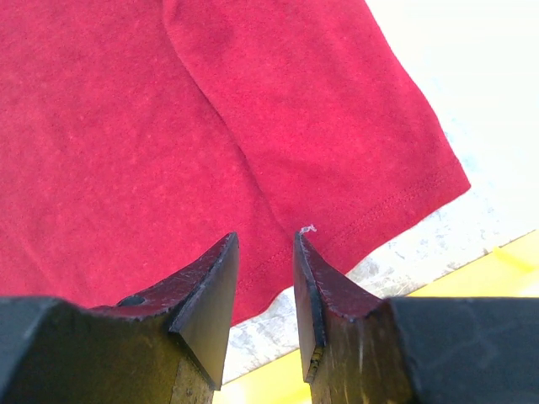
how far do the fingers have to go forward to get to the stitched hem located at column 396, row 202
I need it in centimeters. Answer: 6.2
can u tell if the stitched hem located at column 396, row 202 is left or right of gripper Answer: right
